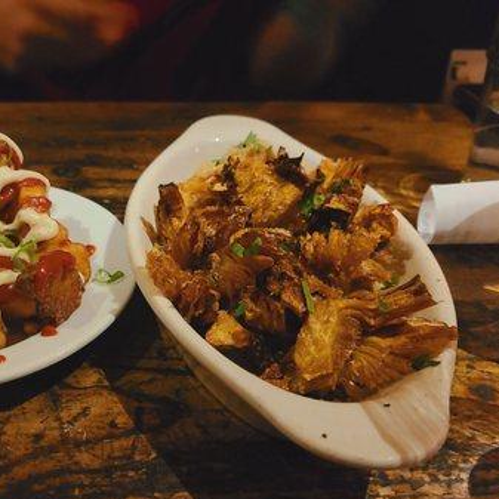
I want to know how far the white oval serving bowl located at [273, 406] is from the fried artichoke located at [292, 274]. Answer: 7.9 cm
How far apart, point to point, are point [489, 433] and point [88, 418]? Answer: 22.2 cm
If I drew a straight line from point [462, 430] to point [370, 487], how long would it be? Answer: 7.1 cm
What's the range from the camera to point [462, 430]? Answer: 53.1 cm
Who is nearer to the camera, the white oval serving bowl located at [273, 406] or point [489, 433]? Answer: the white oval serving bowl located at [273, 406]
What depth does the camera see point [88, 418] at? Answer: 53.7 cm
